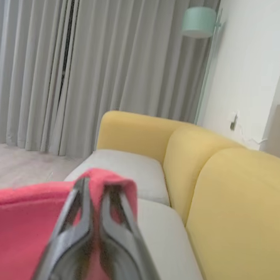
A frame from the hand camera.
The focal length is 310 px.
Checking: how far is the surface at column 73, row 60 from my camera right now? Use a full sentence.
=> The camera's distance to the surface at column 73, row 60 comes out to 3.43 metres.
How much further away from here is the surface at column 76, row 63 than the surface at column 120, row 118? Use a full sentence.
=> How much farther the surface at column 76, row 63 is than the surface at column 120, row 118 from the camera: 0.77 metres.
what is distance of the surface at column 116, row 103 to the camera
Use a full sentence.
=> The camera's distance to the surface at column 116, row 103 comes out to 3.49 metres.
Range to the surface at column 130, row 102? Use a full sentence.
=> The photo places the surface at column 130, row 102 at a depth of 3.48 metres.
